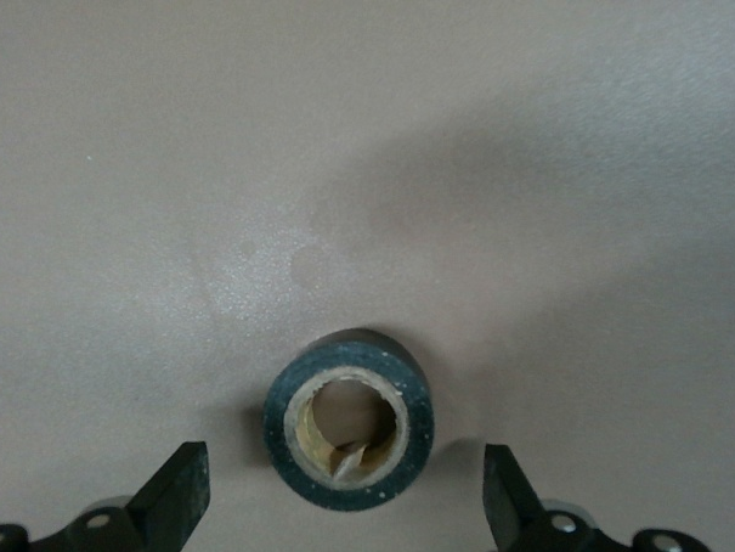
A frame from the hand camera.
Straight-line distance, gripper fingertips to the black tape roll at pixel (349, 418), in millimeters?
24

